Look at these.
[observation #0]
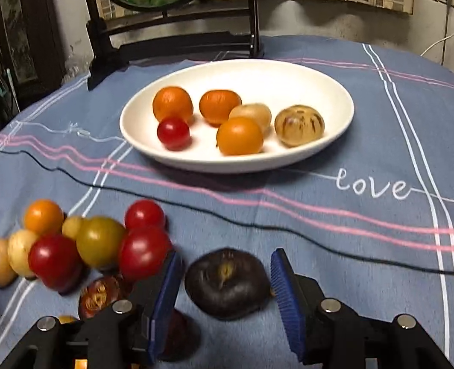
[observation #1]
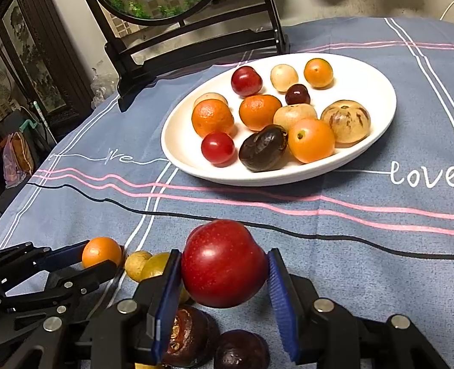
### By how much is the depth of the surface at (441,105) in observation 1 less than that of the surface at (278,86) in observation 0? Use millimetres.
129

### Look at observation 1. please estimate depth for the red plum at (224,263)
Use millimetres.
103

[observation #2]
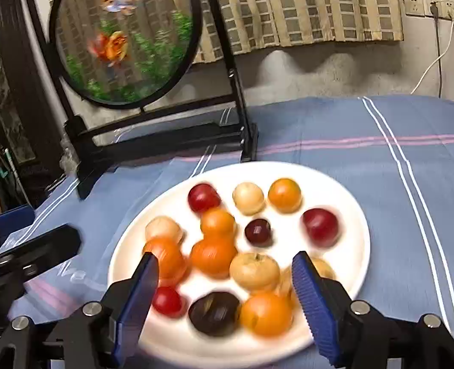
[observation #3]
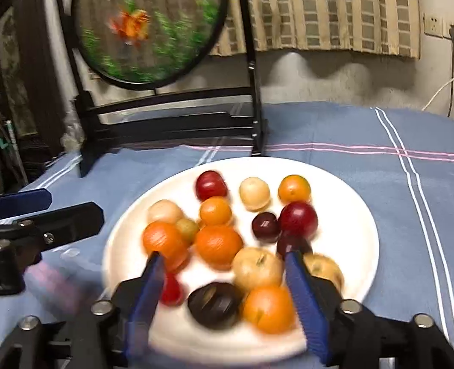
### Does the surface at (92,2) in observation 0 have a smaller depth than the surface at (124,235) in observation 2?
No

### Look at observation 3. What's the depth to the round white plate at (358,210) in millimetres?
231

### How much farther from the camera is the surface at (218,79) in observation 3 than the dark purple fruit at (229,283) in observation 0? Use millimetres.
914

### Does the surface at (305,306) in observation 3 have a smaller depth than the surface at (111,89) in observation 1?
Yes

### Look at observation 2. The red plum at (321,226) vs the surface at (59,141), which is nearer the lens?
red plum at (321,226)

